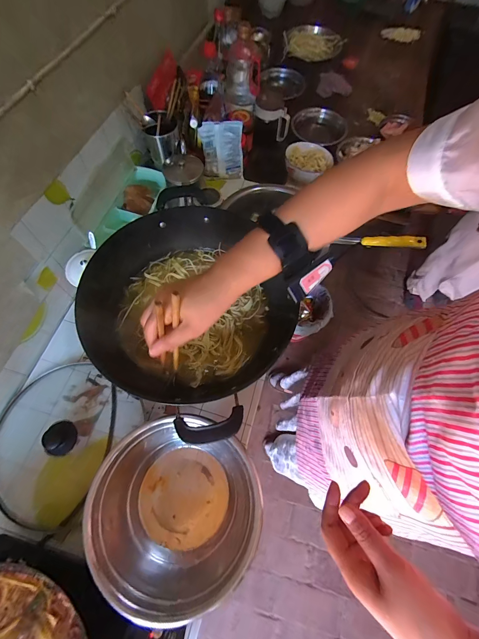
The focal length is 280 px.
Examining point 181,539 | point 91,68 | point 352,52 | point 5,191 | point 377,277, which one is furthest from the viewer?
point 377,277

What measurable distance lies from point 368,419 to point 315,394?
260 mm

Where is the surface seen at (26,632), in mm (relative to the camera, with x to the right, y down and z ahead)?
(-290, 426, 383)

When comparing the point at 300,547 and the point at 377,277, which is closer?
the point at 300,547

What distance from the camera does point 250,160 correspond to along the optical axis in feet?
2.952

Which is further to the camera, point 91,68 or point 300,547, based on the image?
point 300,547

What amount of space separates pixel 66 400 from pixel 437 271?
1624mm

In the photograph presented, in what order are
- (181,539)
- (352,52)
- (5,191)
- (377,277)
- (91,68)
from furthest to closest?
(377,277)
(352,52)
(91,68)
(181,539)
(5,191)

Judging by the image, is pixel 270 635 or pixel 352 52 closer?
pixel 270 635

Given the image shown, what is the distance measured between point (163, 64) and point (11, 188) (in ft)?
1.925

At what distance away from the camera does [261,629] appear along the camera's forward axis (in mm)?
1017

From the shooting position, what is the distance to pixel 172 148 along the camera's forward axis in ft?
2.527

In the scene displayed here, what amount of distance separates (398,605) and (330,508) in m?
0.084

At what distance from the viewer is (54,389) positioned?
615 millimetres

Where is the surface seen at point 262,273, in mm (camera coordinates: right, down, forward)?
(27, -53, 323)

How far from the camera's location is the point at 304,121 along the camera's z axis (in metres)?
1.010

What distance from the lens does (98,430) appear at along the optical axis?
58.9 centimetres

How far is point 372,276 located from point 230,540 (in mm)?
1469

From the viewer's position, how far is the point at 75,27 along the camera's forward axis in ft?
1.808

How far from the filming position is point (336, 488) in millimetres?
310

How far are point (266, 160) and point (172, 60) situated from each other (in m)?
0.364

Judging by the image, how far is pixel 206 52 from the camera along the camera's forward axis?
81.2 centimetres

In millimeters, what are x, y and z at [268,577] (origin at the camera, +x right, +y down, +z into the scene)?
(110, 980, 1069)
